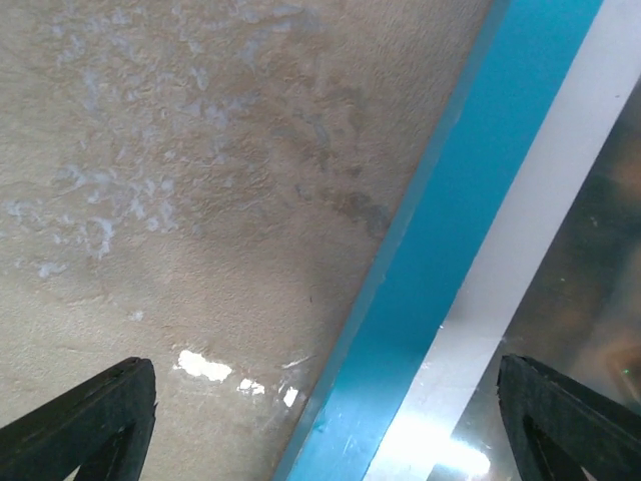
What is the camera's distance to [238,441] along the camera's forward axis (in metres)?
0.13

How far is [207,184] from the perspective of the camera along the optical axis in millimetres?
116

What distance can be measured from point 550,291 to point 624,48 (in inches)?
2.84

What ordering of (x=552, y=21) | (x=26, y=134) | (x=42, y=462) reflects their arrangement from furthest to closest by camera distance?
(x=26, y=134) > (x=552, y=21) > (x=42, y=462)

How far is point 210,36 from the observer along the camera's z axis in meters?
0.11

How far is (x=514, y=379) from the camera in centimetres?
8.8

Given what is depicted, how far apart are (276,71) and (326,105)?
17 mm

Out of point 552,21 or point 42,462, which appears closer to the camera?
point 42,462

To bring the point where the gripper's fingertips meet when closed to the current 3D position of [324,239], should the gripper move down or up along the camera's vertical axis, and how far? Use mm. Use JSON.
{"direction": "up", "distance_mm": 34}

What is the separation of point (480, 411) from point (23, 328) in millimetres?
150

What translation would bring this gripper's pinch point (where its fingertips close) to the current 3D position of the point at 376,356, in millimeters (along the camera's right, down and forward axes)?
(13, -4, 8)

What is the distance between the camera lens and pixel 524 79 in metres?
0.10

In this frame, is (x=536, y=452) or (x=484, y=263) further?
(x=484, y=263)

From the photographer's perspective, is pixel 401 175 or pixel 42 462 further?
pixel 401 175

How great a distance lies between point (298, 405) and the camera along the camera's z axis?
0.418 feet

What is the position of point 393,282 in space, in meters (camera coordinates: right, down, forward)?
(0.018, 0.010, 0.101)

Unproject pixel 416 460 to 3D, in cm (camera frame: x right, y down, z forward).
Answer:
(3.1, 7.2, 12.9)

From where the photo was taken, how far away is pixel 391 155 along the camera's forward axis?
4.53 inches

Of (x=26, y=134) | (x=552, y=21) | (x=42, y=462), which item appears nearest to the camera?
(x=42, y=462)

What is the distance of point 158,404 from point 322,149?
9.7 centimetres

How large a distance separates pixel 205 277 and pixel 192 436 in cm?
5.5

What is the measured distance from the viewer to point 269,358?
0.409ft

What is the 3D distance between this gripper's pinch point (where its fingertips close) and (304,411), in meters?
0.04

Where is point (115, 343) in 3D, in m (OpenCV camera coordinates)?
(-0.066, 0.032, 0.124)

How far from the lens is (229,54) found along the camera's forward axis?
0.362 feet

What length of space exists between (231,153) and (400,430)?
0.10 m

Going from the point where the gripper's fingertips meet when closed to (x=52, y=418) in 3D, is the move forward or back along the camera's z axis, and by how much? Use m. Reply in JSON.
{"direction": "back", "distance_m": 0.030}
